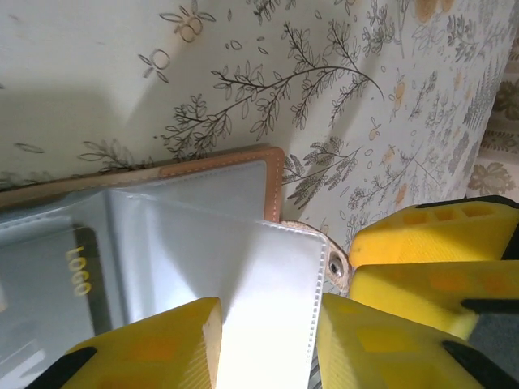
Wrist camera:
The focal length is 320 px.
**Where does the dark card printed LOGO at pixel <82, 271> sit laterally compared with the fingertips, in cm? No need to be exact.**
5 centimeters left

